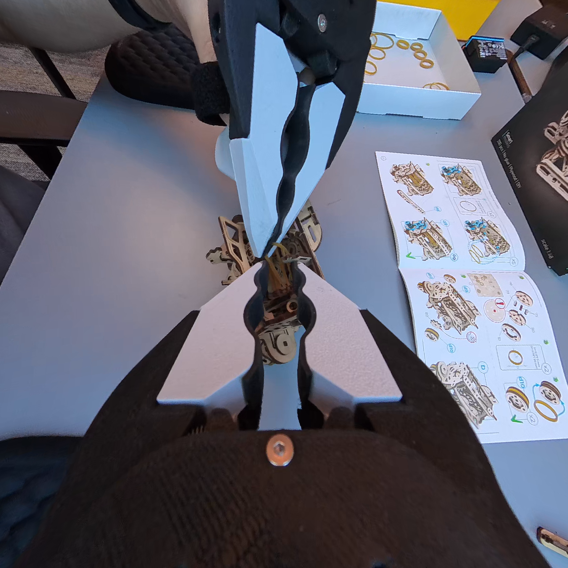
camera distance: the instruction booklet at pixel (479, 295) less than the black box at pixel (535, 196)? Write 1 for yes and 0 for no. 1
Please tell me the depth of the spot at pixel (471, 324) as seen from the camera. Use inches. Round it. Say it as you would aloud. nine inches
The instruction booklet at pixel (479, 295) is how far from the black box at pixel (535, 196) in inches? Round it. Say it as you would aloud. six inches
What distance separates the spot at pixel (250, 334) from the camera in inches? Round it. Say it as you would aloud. three inches
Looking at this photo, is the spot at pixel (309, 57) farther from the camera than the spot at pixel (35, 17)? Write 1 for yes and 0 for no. 0
